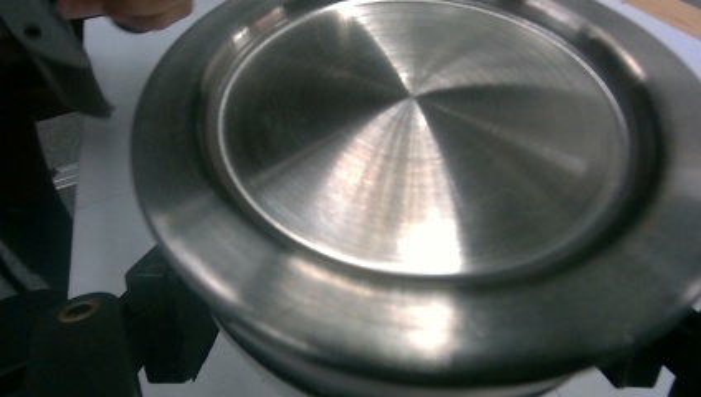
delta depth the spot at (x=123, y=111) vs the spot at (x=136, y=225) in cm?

6.3

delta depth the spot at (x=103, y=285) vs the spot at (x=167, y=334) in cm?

11.5

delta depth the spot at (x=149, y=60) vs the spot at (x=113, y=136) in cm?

5.5

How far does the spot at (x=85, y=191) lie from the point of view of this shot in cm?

22.8

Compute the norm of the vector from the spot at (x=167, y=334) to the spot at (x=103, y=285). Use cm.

14.9

